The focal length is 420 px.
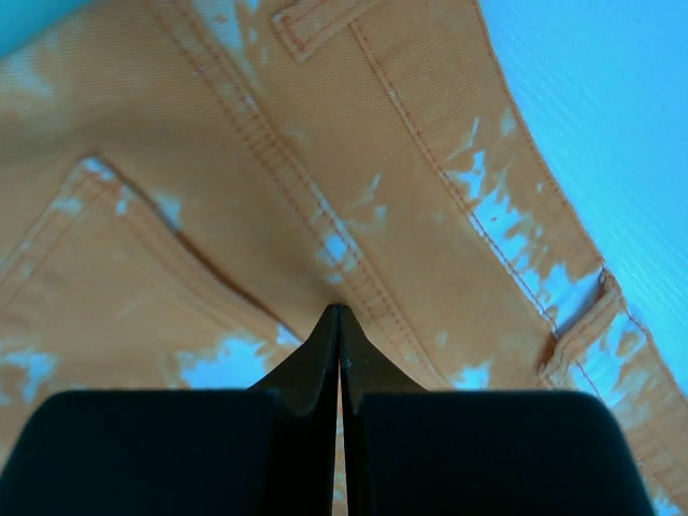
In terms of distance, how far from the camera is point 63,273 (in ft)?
0.453

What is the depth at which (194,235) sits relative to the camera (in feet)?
0.468

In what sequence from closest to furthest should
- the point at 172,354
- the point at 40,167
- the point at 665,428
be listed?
the point at 40,167
the point at 172,354
the point at 665,428

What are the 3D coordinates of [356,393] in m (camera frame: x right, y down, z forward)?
(0.003, 0.024, 0.076)

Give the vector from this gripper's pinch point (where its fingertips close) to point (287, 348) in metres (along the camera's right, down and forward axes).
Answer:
(-0.018, 0.013, 0.007)

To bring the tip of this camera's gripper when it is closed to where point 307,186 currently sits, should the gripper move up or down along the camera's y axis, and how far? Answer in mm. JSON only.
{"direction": "up", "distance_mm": 45}

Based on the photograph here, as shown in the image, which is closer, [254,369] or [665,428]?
[254,369]

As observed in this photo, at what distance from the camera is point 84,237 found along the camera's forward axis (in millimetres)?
135

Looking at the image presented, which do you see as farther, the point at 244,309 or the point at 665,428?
the point at 665,428

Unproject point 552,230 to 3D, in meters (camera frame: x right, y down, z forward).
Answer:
(0.078, -0.011, 0.156)

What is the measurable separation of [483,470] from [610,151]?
15.3cm

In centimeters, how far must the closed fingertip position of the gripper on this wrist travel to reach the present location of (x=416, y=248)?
3.8

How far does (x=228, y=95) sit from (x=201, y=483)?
0.395 ft

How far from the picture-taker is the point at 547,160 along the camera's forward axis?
148 millimetres

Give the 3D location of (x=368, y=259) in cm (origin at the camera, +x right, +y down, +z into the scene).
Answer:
(0.9, 0.0, 15.0)

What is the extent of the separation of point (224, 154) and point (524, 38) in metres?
0.103

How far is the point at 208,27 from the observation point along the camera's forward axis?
0.121m

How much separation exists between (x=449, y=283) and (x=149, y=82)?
0.120 meters

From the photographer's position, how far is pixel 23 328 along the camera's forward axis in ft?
0.464

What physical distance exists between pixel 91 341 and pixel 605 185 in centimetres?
19.2

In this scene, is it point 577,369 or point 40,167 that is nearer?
point 40,167

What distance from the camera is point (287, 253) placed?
14.7cm

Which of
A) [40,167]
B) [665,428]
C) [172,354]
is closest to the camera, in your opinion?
[40,167]

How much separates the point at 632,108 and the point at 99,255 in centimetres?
18.6

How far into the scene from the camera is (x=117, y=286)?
0.469 ft

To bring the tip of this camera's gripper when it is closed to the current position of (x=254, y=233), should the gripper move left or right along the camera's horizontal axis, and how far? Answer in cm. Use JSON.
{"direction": "left", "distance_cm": 2.8}

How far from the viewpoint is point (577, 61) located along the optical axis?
13.6cm
